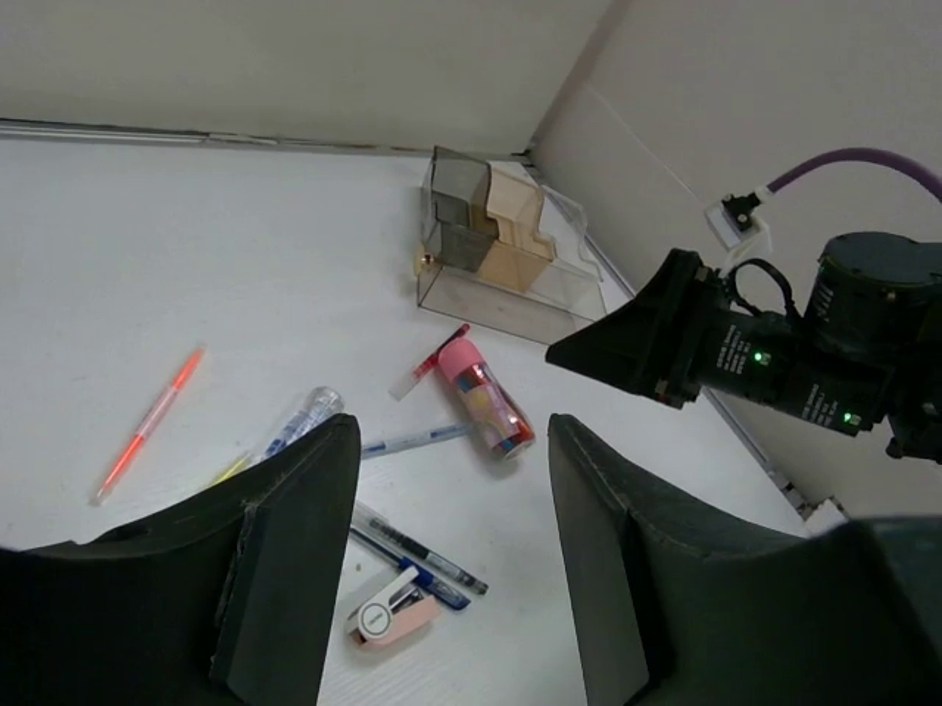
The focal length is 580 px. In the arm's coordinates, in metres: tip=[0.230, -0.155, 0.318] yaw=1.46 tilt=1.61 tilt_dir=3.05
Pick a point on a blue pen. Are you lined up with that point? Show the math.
Blue pen: pixel (430, 581)
Going straight down, the gripper lands at: (244, 683)
Offset right in the image ≈ 0.121 m
Offset up in the image ≈ 0.084 m
Image right, in the arm's axes = (cos(yaw), sin(yaw)) = (cos(1.46), sin(1.46)) = (0.111, 0.994)
Image up, in the arm's axes = (-sin(yaw), cos(yaw)) = (-0.994, 0.111)
Move = offset right · image right + offset up · image up = 0.121 · (0.111, 0.994) + 0.084 · (-0.994, 0.111) = (-0.070, 0.130) m
Target = tip + move = (0.230, -0.155) + (-0.070, 0.130) = (0.160, -0.025) m
Length of the move = √((-0.070)² + 0.130²) = 0.148 m
Lined up (within 0.02 m)? 0.148 ≥ 0.02, so no
